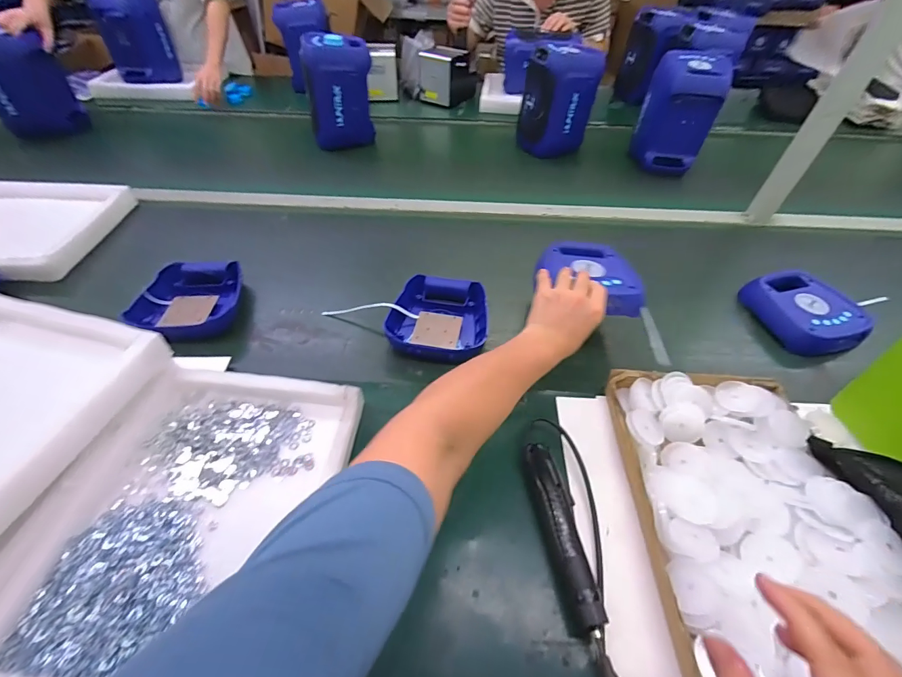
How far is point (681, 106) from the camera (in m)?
0.967
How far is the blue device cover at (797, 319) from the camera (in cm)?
71.2
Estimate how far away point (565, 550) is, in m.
0.440
